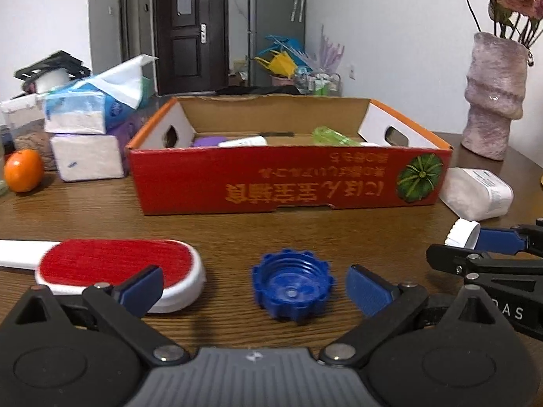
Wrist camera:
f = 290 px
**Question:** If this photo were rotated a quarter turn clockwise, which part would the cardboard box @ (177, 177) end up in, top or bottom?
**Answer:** top

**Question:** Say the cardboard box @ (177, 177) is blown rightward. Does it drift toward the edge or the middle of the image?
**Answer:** the middle

